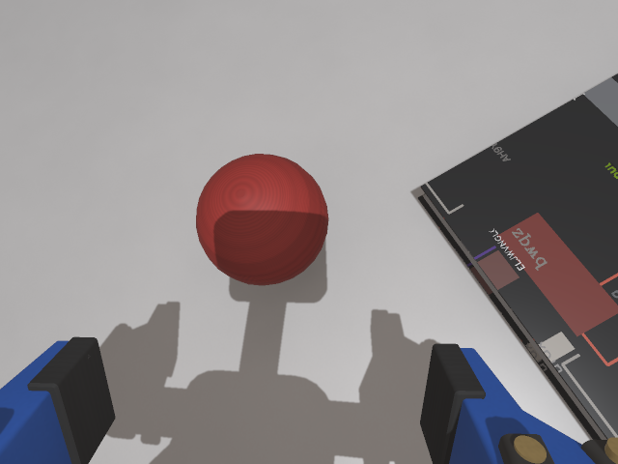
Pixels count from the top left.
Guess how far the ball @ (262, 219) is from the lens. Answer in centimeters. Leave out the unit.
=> 11.7
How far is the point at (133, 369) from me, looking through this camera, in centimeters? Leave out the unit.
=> 15.9
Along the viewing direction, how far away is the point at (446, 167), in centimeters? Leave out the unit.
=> 16.2
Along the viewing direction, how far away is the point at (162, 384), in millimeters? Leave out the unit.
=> 155
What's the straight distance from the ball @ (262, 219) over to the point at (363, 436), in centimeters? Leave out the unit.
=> 8.8
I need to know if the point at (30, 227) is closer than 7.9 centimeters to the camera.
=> No.
